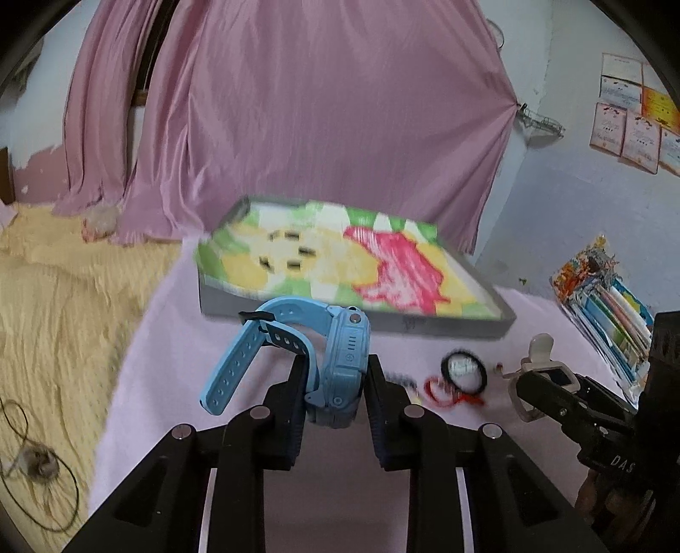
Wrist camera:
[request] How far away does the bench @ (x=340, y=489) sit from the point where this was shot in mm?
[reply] 120
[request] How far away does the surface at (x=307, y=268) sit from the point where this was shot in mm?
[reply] 292
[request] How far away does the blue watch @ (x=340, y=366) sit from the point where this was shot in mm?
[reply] 95
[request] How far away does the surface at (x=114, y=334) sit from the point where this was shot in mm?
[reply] 378
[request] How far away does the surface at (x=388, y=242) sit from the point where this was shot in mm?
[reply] 406
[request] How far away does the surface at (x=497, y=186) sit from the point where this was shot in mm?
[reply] 1137
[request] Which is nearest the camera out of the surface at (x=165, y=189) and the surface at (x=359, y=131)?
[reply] surface at (x=165, y=189)
